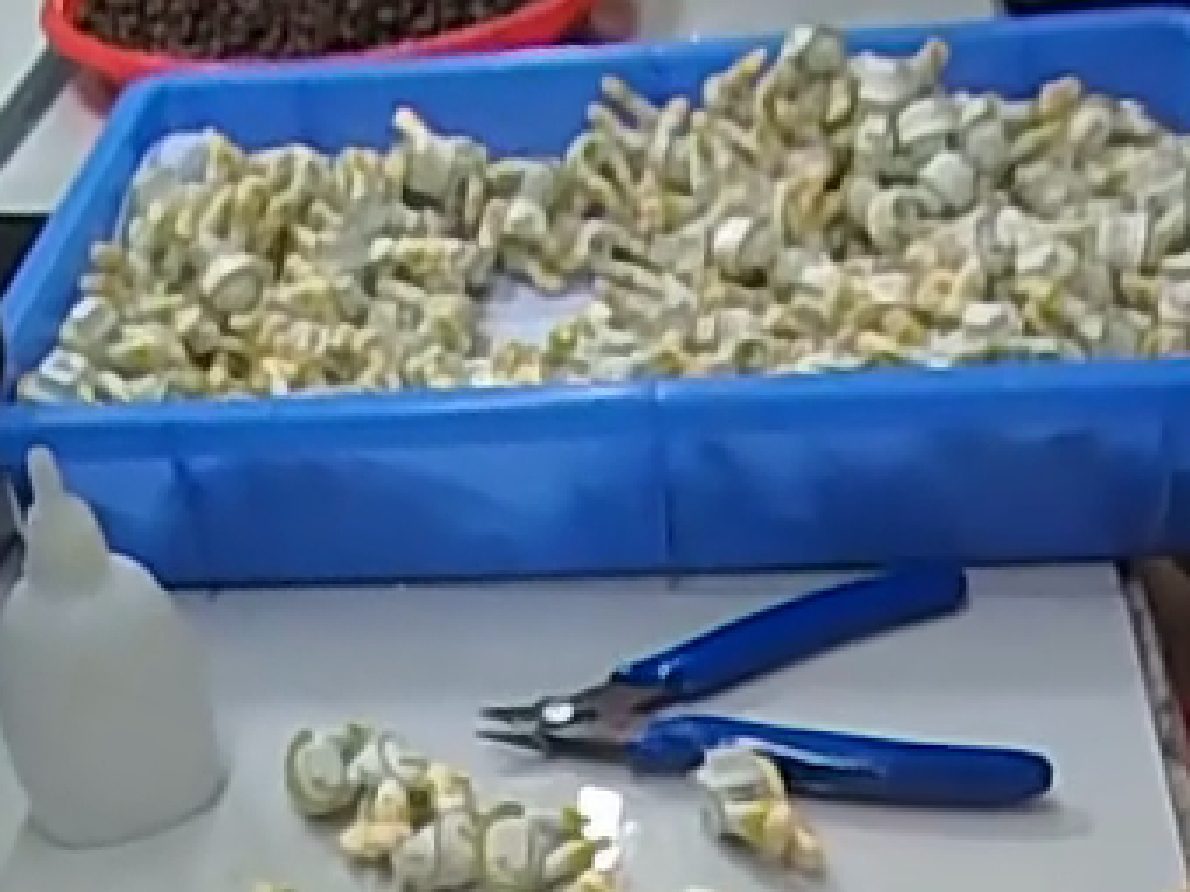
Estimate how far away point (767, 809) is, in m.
0.417
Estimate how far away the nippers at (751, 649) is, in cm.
45.9
